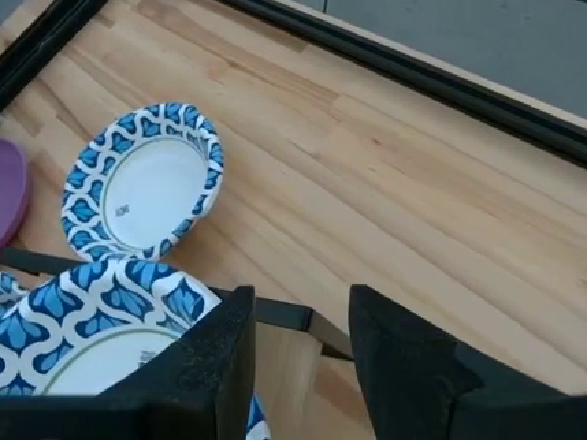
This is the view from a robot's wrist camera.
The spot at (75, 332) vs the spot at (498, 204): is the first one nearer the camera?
yes

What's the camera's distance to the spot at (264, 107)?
18.9 inches

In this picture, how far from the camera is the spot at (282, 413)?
8.1 inches

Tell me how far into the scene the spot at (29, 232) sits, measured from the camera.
19.9 inches

